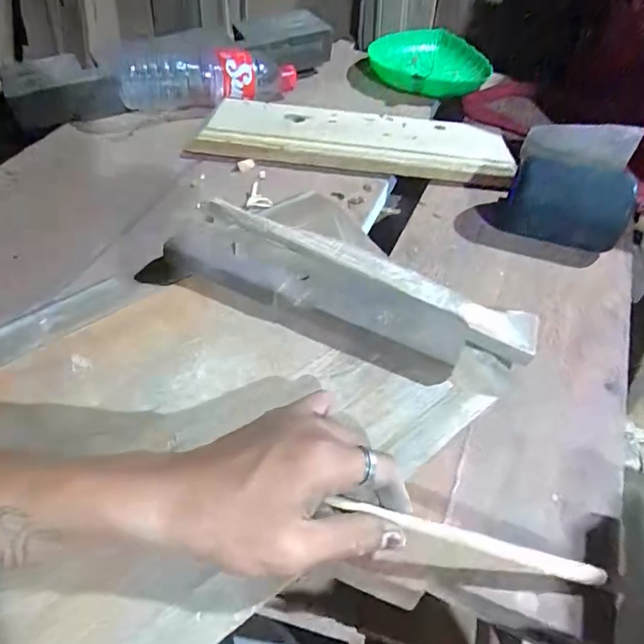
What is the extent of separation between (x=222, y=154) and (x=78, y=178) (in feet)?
0.533

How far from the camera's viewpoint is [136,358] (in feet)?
1.183

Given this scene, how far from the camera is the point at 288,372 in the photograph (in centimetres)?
35.4

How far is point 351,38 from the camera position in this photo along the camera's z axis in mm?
809

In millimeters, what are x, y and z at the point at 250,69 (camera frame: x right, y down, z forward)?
(-90, -317, 619)

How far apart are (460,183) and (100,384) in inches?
17.04

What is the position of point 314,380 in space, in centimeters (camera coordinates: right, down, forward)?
(-0.5, 4.2, 35.3)

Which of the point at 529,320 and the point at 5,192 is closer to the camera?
the point at 529,320

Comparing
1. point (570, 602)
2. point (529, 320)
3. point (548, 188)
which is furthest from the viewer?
point (548, 188)

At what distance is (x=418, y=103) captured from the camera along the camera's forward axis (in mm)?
710

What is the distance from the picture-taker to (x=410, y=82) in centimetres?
68.7

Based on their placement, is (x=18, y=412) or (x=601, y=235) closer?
(x=18, y=412)

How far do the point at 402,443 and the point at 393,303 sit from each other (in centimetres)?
10.6

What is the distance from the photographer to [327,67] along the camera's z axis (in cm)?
72.8

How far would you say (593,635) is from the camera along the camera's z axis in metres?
0.285

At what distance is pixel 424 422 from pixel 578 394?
138 millimetres

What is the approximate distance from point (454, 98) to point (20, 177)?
57.2 centimetres

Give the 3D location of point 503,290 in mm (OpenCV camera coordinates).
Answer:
(167, -29, 453)

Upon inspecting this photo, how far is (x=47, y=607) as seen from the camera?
0.257 m

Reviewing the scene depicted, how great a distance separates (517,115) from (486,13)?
30.4 cm

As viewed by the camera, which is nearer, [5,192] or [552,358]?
[552,358]

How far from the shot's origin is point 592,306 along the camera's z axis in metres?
0.452

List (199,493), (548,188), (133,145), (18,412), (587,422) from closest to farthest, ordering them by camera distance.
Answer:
(199,493) < (18,412) < (587,422) < (548,188) < (133,145)
